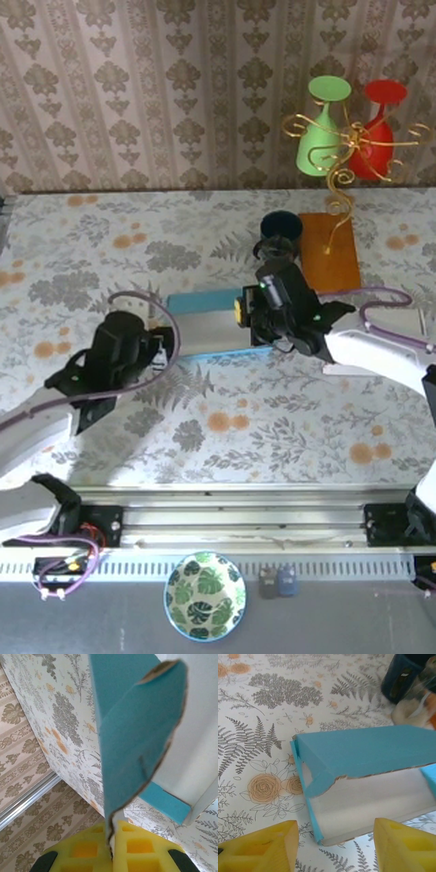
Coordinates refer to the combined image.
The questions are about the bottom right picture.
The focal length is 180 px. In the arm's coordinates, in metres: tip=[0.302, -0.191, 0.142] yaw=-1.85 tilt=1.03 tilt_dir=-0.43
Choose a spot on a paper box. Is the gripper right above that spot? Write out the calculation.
Paper box: at (368, 799)
Spot straight below the gripper: (309, 852)
Error right in the image ≈ 0.078 m
Error up in the image ≈ 0.067 m
Image right, in the arm's axes = (cos(yaw), sin(yaw)) = (cos(-1.85), sin(-1.85)) = (-0.276, -0.961)
Image up, in the arm's axes = (-sin(yaw), cos(yaw)) = (0.961, -0.276)
Move = error right × image right + error up × image up = 0.078 × (-0.276, -0.961) + 0.067 × (0.961, -0.276) = (0.043, -0.093) m
New position = tip + move = (0.302, -0.191) + (0.043, -0.093) = (0.345, -0.284) m
Length of the move = √(0.043² + (-0.093)²) = 0.102 m
Lined up (within 0.02 m)? 0.102 ≥ 0.02, so no
